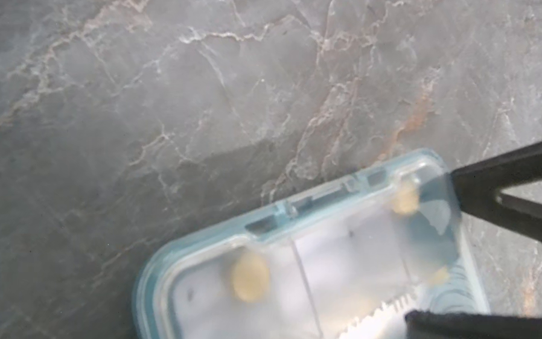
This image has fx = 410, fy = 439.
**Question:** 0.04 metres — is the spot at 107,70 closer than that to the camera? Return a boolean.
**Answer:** False

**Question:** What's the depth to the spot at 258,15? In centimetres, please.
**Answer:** Roughly 13.4 centimetres

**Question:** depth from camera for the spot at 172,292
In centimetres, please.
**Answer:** Roughly 10.5 centimetres

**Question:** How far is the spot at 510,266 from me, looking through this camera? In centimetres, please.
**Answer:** Roughly 19.6 centimetres

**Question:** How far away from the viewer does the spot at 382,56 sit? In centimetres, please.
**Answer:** Roughly 16.8 centimetres

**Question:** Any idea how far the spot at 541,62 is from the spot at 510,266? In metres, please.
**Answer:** Roughly 0.125 metres

